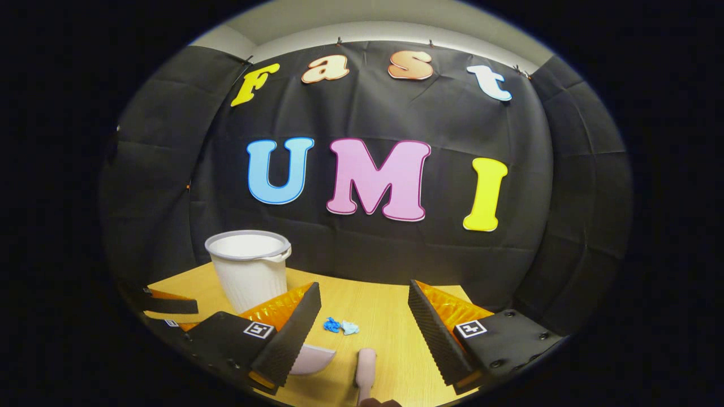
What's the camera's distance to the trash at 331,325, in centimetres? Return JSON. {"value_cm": 35}
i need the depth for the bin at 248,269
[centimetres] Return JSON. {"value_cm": 28}
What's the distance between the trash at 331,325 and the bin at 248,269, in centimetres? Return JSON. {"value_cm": 25}
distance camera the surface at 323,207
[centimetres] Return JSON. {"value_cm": 59}
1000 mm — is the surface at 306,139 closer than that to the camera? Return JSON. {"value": true}
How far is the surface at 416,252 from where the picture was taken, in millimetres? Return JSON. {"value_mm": 572}
